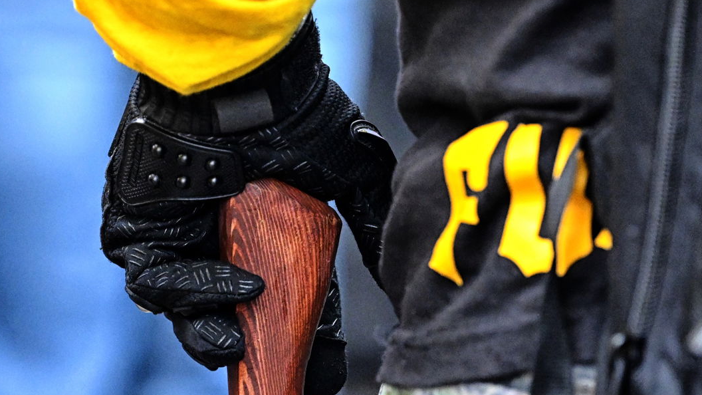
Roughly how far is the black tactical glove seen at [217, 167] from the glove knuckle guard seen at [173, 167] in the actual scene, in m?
About 0.02 meters.
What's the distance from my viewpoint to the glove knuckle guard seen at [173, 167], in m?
Around 1.39 meters.
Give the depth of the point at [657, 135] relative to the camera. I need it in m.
It's 1.16 meters away.
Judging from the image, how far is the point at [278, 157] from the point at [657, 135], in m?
That's roughly 0.28 meters.
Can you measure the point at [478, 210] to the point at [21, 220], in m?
It comes to 1.17 meters.
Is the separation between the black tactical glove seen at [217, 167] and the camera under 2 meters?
yes
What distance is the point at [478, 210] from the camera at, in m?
Roughly 1.22 meters from the viewpoint.
